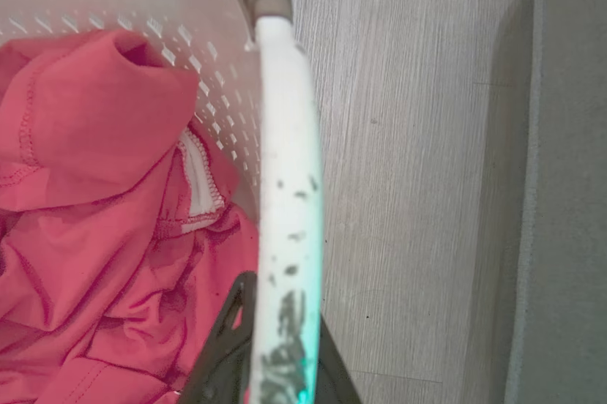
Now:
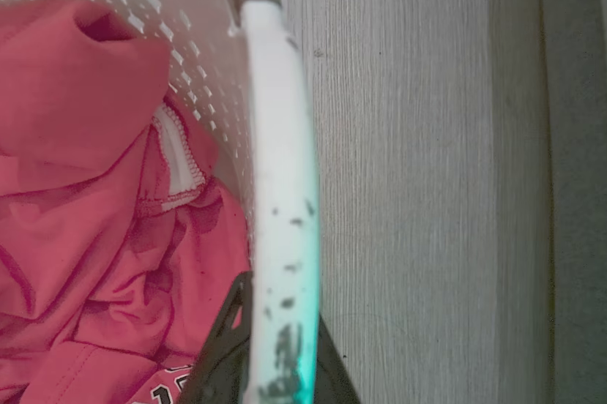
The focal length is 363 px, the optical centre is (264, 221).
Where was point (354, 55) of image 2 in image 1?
[397, 125]
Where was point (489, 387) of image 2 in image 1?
[460, 349]
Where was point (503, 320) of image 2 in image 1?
[474, 306]
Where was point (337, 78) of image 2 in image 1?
[383, 138]
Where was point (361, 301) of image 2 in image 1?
[382, 282]
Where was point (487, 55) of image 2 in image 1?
[483, 135]
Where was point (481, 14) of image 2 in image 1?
[483, 108]
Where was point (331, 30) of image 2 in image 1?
[383, 107]
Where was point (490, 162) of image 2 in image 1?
[477, 204]
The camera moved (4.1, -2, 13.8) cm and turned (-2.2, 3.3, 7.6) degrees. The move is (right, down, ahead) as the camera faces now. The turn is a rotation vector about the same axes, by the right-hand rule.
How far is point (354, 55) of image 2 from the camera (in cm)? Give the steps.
In image 1: (397, 125)
Lens distortion: small
With the camera's turn undone = (397, 125) rotated by (2.2, -3.3, -7.6) degrees = (361, 97)
Parallax in y = 97 - 55 = 42 px
Pixels from centre = 97 - 221 = -124 px
Depth = (focal length * move down - pixels from centre * move ahead) / parallax = (363 * (-2) - (-124) * 13.8) / 42 = (-726 - (-1711.2)) / 42 = 985.2 / 42 = 23.5 cm
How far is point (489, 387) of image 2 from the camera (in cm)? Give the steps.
In image 1: (460, 349)
Lens distortion: small
With the camera's turn undone = (460, 349) rotated by (2.2, -3.3, -7.6) degrees = (445, 306)
Parallax in y = 306 - 387 = -81 px
Pixels from centre = 306 - 221 = 85 px
Depth = (focal length * move down - pixels from centre * move ahead) / parallax = (363 * (-2) - 85 * 13.8) / (-81) = (-726 - 1173) / (-81) = -1899 / (-81) = 23.4 cm
